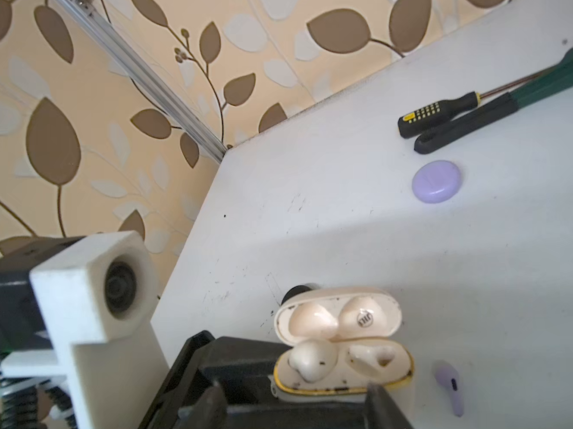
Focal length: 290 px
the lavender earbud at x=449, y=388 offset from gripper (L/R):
5 inches to the right
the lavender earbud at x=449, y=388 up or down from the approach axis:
down
